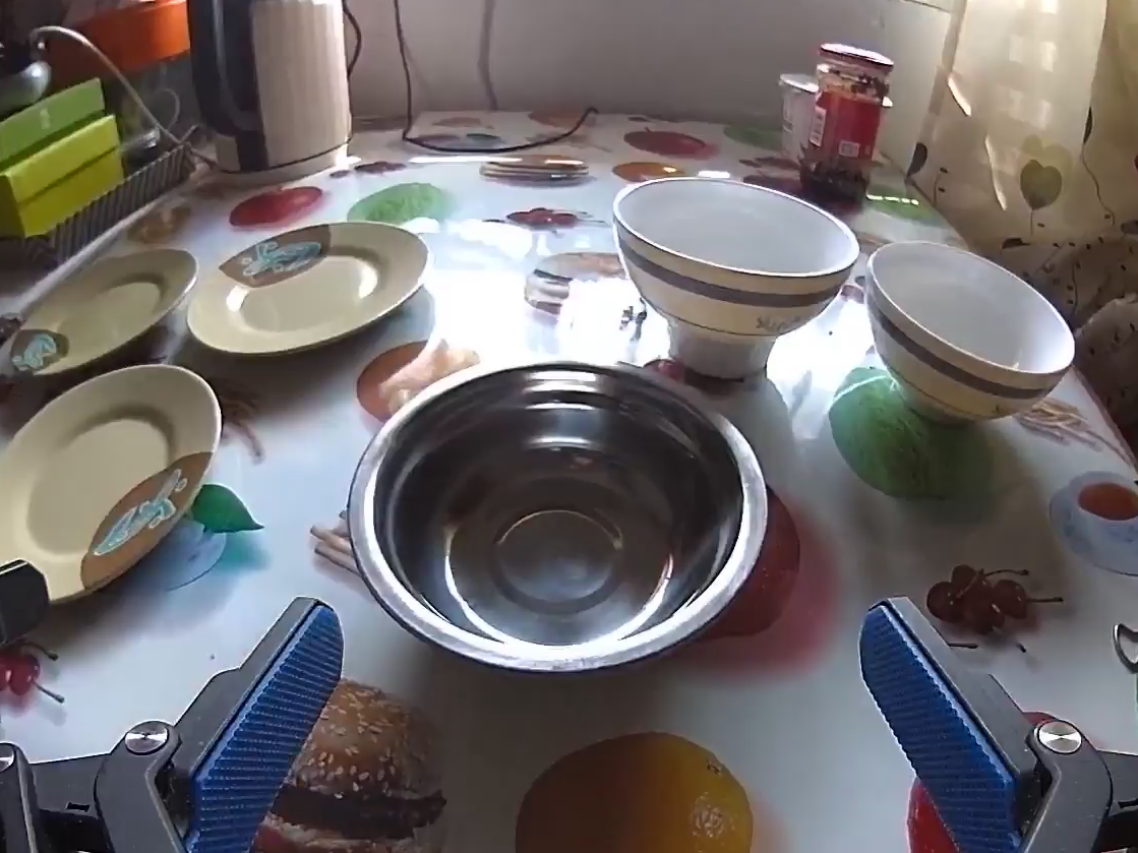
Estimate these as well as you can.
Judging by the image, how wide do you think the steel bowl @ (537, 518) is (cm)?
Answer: My estimate is 12.6 cm.
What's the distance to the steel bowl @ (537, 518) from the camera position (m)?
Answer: 0.226 m or so.
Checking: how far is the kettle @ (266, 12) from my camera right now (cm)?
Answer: Somewhere near 39.9 cm.
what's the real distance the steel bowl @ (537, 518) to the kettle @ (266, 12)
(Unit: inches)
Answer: It comes to 19.7 in.
